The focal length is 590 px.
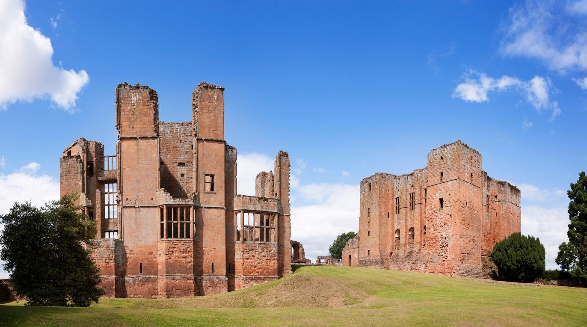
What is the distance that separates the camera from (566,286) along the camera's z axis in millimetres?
54375

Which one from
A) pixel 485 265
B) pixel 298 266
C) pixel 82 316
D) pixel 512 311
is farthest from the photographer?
pixel 485 265

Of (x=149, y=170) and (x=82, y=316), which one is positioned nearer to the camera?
(x=82, y=316)

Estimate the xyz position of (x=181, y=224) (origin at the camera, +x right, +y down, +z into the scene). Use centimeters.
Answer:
(-835, 453, 4419)

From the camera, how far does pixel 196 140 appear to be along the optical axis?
45.2m

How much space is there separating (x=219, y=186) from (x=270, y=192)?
6.88 m

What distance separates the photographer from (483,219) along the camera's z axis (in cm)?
6838

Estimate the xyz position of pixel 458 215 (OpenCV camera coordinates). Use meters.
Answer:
(17.52, 5.51, 62.97)

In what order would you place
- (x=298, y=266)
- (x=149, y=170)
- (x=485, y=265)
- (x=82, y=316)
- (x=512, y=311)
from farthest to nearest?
(x=485, y=265) > (x=298, y=266) > (x=149, y=170) > (x=512, y=311) > (x=82, y=316)

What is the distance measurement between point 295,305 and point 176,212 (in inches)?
483

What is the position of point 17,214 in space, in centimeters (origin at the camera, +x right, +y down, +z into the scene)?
(-1415, 262, 3045)

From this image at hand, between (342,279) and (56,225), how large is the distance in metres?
20.0

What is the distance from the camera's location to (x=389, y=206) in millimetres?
75000

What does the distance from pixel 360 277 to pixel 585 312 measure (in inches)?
608

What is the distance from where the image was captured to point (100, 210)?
1981 inches

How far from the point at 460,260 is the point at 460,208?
5.41 metres

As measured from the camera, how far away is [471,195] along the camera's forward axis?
65.1 m

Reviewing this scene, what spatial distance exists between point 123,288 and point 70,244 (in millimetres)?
11160

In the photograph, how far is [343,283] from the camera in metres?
40.9

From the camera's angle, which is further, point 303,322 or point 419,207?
point 419,207

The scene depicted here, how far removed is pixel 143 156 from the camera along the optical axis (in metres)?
44.1

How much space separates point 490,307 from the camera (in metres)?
31.7

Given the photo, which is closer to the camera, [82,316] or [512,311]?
[82,316]
